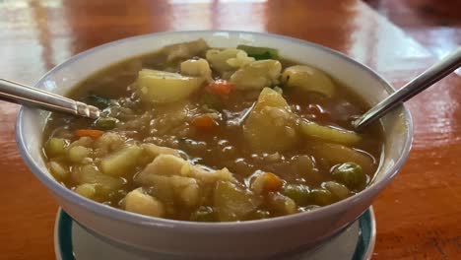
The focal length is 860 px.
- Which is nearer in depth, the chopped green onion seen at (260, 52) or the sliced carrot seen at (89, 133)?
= sliced carrot
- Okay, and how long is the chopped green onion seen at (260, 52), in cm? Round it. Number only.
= 2
